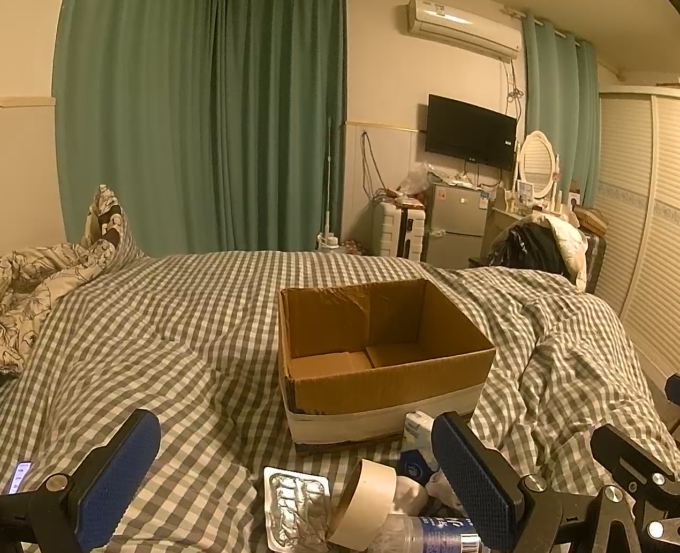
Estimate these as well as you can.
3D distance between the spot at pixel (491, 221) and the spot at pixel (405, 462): 87.8 inches
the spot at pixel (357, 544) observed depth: 7.4 inches
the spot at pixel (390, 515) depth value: 7.9 inches
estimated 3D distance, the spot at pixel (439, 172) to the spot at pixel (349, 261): 66.1 inches
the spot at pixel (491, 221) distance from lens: 85.8 inches
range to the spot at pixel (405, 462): 11.3 inches
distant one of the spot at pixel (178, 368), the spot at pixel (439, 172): the spot at pixel (439, 172)
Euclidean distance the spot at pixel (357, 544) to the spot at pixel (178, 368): 11.8 inches
